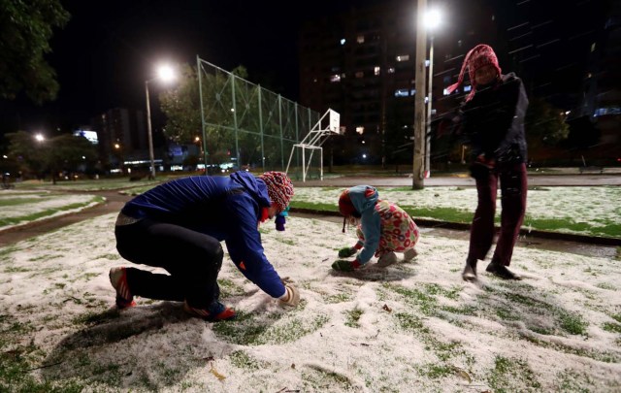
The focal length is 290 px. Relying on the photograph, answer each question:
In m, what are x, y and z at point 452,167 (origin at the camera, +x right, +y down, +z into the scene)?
(16.61, -3.40, 34.09)

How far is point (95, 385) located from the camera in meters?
1.46

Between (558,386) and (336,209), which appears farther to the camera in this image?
(336,209)

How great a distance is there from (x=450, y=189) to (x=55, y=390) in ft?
36.0

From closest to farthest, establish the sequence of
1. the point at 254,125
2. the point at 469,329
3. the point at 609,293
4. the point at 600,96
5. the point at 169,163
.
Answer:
the point at 469,329, the point at 609,293, the point at 254,125, the point at 600,96, the point at 169,163

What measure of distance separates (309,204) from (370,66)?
58911 mm

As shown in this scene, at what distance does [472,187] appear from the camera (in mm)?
10719

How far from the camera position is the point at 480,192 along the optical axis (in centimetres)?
269

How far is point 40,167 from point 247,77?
110ft

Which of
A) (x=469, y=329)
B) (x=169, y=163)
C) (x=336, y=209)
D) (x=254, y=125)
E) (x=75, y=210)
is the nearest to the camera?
(x=469, y=329)

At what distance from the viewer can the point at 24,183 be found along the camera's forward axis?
36.3m

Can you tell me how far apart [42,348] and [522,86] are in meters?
3.98

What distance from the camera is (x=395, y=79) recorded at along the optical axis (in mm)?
57312

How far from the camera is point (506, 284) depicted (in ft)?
8.56

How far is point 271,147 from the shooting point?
52.4 ft

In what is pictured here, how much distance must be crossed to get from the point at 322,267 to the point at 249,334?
1.38m

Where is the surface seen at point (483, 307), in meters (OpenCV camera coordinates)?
(1.31, 0.84, 2.21)

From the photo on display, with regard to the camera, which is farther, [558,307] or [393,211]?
[393,211]

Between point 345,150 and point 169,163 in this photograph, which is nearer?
point 345,150

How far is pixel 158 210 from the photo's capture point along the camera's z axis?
190 cm

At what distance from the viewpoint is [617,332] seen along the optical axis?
1818mm

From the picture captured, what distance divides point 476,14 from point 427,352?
67.6 meters

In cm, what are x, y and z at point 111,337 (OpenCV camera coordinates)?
(-130, 92, 190)
